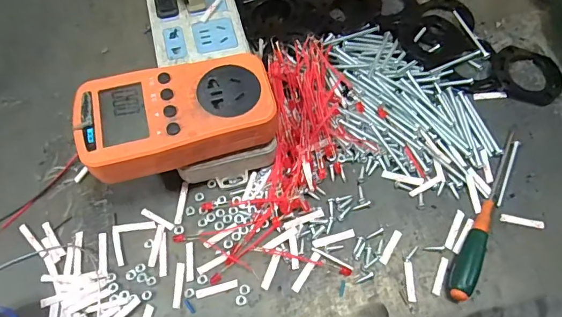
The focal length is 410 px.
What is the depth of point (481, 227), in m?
0.290
